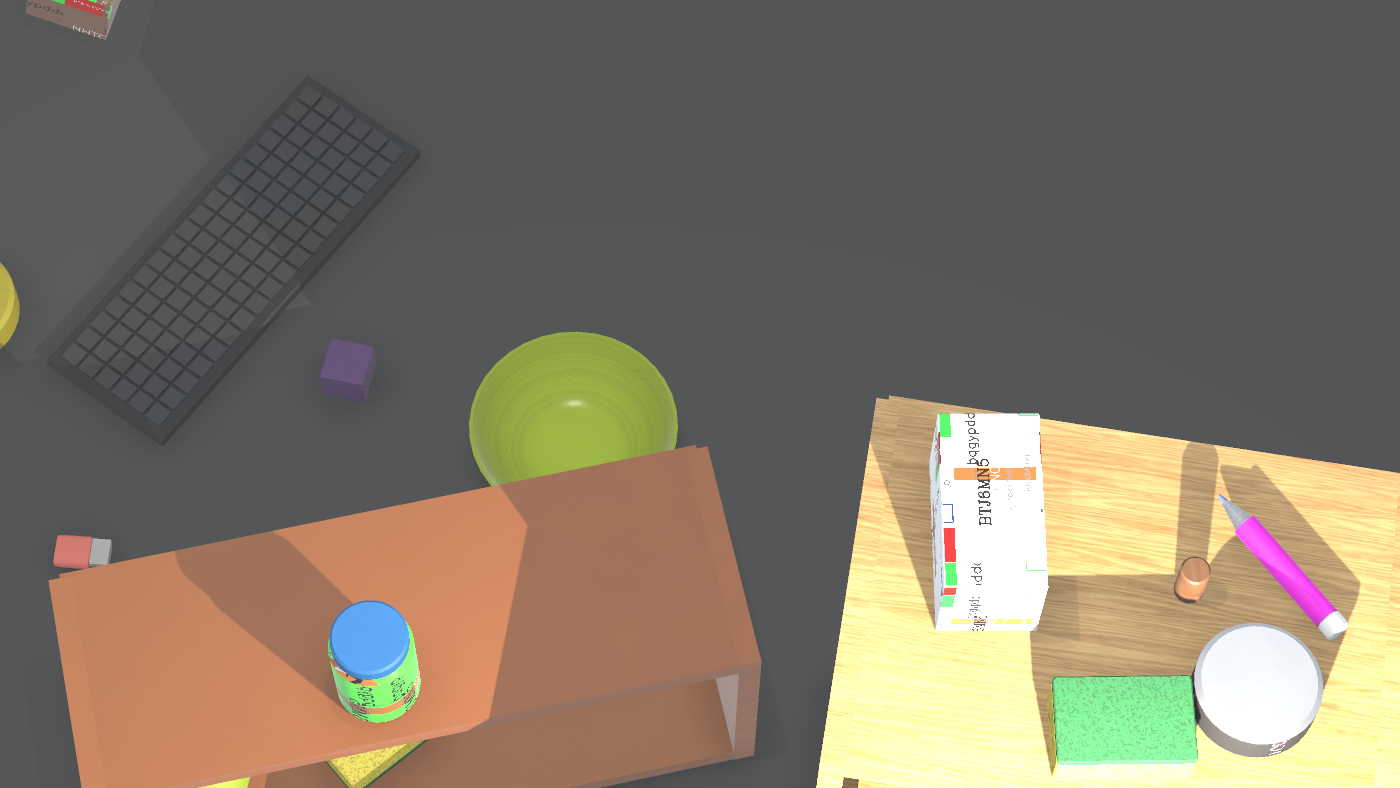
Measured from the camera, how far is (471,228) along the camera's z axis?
306.0cm

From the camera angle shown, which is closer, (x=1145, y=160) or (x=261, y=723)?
(x=261, y=723)

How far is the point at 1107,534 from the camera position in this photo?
7.672 feet

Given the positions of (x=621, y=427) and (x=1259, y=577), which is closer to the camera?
(x=1259, y=577)

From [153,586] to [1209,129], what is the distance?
1.063 m

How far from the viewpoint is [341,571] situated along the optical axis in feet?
8.797

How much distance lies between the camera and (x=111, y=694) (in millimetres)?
2636

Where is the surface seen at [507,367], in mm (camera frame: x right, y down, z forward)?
(-165, -23, 2951)

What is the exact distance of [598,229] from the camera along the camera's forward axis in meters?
3.061

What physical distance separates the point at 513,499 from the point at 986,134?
2.137 ft

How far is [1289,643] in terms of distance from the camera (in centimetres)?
226.9

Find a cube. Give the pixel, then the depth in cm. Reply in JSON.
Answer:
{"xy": [348, 370], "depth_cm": 295.7}

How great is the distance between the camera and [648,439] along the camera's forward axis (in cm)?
295.3

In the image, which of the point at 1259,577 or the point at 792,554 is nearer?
the point at 1259,577

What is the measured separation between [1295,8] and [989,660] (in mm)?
1080

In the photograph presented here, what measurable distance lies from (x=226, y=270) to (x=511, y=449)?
306 millimetres

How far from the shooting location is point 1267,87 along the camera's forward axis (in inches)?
123.27

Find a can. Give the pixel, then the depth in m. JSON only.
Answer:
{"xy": [1256, 690], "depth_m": 2.255}

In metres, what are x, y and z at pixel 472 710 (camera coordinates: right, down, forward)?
(-0.175, 0.243, 2.634)
